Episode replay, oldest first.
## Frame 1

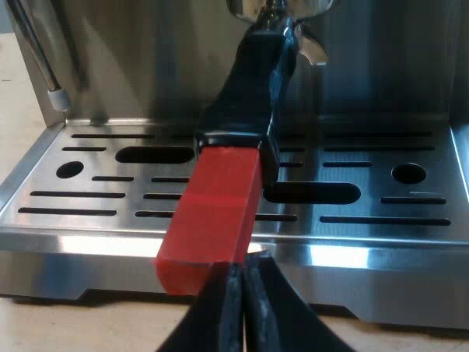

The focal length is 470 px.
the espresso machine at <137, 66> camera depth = 334 millimetres
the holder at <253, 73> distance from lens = 186 millimetres
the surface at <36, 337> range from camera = 296 millimetres
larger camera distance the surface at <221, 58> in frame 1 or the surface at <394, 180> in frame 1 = The surface at <221, 58> in frame 1
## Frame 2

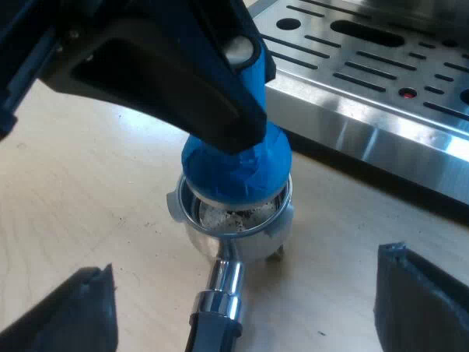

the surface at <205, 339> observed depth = 216 millimetres
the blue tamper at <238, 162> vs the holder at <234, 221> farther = The holder
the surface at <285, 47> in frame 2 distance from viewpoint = 343 millimetres
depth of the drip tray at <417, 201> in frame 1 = 263 millimetres
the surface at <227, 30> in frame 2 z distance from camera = 184 millimetres
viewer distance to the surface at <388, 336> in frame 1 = 265 millimetres
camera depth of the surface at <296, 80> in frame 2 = 317 millimetres
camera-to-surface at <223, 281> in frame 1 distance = 95 millimetres
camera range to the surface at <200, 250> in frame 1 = 124 millimetres
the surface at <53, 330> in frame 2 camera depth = 79 millimetres
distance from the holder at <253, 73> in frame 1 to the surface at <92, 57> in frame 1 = 188 millimetres
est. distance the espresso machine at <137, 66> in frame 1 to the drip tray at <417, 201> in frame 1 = 204 millimetres
